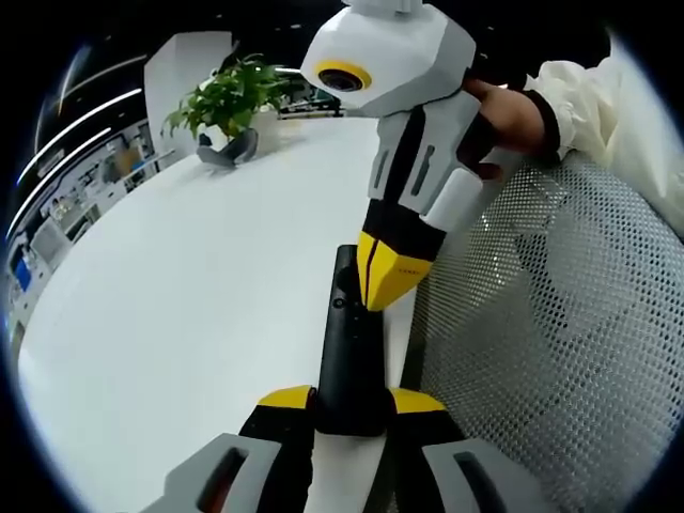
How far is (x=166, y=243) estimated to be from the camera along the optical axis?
0.241m

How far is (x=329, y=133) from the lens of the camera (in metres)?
0.707

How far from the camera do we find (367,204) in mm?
287

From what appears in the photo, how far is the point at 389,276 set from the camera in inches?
4.71

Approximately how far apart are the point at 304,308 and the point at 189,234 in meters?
0.222

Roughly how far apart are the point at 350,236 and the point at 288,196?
143mm

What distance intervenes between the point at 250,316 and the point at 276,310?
0.072 ft

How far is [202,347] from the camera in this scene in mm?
139

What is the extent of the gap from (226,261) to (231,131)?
493 mm

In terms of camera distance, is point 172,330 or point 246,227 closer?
point 172,330

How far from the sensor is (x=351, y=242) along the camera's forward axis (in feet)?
0.745

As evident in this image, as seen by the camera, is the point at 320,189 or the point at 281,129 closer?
the point at 320,189

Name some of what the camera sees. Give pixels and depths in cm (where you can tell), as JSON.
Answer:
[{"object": "perforated mesh panel", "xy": [544, 320]}, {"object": "remote control", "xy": [346, 342], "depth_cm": 12.1}]

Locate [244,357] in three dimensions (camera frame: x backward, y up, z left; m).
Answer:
(-0.137, -0.059, 0.077)

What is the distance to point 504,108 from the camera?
7.3 centimetres

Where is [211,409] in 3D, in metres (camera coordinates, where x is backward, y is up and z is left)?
(-0.106, -0.090, 0.094)

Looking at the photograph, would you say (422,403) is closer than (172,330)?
Yes

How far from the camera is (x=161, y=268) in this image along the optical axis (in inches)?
7.96
